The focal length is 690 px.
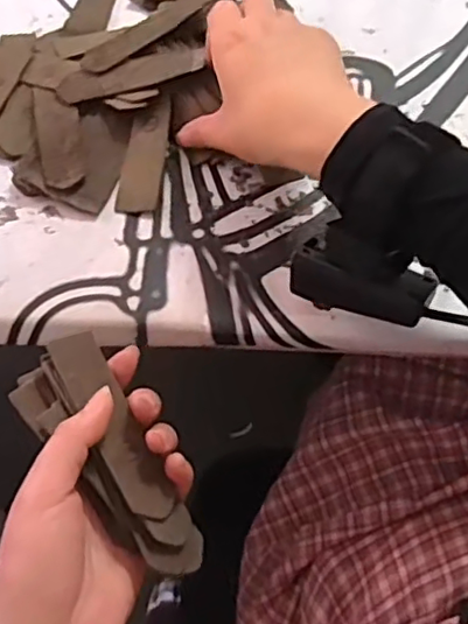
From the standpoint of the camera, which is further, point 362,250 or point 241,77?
point 241,77

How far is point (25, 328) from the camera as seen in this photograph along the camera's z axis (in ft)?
1.28

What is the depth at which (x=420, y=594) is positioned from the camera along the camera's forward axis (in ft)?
1.39

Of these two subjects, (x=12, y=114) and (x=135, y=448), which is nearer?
(x=135, y=448)

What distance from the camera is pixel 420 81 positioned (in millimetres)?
475

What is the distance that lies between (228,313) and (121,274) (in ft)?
0.22

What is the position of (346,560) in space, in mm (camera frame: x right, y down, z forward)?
(72, 160, 451)

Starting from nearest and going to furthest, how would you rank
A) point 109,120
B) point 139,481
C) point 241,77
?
point 139,481, point 241,77, point 109,120

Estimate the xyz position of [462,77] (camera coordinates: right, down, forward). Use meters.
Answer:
(0.157, -0.162, 0.476)

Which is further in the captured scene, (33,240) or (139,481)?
(33,240)

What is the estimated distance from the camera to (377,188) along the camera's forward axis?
31.0 cm

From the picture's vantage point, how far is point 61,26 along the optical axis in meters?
0.50

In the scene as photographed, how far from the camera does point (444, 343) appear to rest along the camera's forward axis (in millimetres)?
384

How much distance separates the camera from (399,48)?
49.0 centimetres

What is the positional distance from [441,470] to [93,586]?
0.857 feet

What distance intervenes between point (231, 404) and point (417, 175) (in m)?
0.83

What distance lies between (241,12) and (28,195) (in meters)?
0.17

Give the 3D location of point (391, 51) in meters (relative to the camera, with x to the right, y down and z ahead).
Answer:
(0.112, -0.185, 0.490)

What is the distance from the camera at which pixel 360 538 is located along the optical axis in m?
0.45

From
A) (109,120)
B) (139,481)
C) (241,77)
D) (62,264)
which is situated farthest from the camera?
(109,120)

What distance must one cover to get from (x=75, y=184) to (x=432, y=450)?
29.5cm

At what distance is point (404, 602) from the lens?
425 mm

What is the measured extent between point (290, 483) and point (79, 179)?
25.6cm
